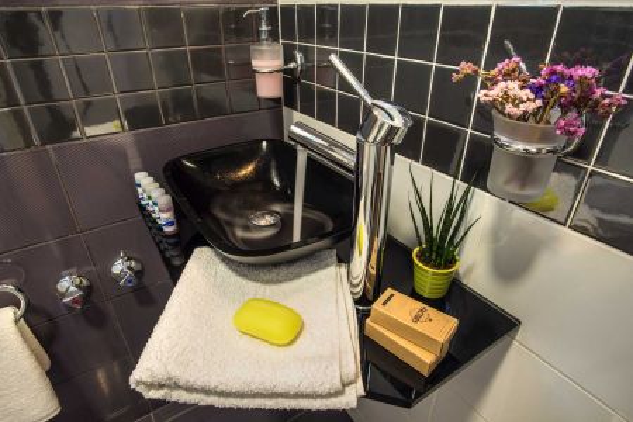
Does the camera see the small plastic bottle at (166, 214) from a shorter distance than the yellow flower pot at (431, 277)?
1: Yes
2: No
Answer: 2
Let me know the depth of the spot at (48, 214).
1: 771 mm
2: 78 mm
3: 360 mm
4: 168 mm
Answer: 1
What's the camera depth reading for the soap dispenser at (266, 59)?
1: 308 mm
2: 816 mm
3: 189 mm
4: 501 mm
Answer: 2
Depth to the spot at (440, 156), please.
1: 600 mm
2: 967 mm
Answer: 1
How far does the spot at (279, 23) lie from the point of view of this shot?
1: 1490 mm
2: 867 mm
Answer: 2
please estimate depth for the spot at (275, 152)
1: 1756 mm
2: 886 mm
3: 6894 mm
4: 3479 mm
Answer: 2
